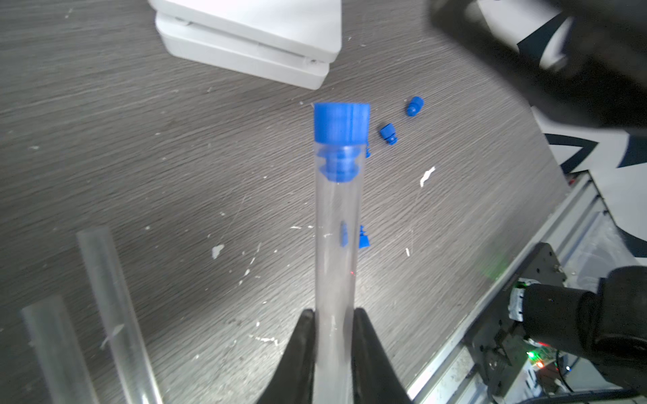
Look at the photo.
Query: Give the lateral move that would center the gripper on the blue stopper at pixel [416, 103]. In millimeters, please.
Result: 113 millimeters to the right
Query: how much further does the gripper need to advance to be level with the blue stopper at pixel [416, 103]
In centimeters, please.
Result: 23.8 centimeters
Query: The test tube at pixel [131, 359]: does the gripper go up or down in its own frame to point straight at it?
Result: down
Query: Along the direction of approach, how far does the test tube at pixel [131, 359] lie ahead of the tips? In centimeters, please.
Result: 2.5 centimeters
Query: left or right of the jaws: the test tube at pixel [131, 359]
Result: left
